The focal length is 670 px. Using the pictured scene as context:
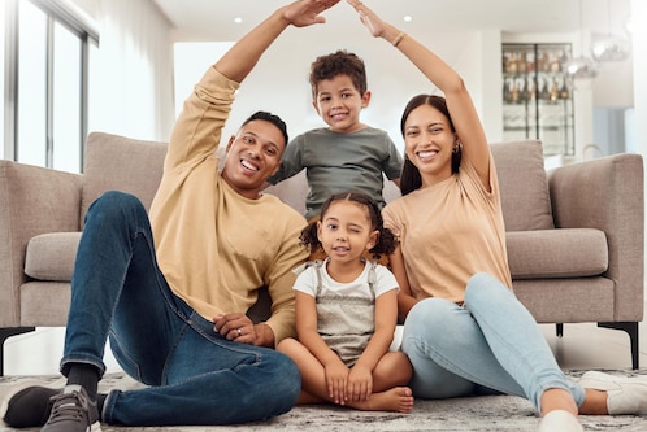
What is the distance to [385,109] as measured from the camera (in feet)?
30.1

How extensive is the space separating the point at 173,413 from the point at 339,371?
0.34 m

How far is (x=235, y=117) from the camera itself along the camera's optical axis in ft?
29.0

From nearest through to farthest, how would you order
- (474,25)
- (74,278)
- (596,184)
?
1. (74,278)
2. (596,184)
3. (474,25)

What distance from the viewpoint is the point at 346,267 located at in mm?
1559

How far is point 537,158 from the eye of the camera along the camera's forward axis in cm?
250

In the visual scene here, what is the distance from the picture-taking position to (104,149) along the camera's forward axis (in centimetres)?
250

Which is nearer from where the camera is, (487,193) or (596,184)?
(487,193)

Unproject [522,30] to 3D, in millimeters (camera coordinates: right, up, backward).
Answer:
(2174, 2024, -7302)

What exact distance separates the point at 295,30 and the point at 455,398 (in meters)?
6.54

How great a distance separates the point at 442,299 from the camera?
1413 mm

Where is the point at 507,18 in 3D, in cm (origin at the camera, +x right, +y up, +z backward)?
(189, 203, -690)

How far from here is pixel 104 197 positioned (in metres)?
1.29

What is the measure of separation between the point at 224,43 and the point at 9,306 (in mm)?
6324

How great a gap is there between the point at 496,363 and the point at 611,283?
901mm

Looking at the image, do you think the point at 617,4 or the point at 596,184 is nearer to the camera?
the point at 596,184

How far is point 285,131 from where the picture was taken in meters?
1.72

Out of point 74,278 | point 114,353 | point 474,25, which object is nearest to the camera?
point 74,278

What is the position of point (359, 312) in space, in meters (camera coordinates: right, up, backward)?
(0.08, -0.22, -1.52)

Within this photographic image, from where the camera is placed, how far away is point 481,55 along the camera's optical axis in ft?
23.8

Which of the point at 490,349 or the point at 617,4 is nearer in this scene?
the point at 490,349

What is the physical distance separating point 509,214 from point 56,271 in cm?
153

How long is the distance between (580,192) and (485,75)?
5.27 meters
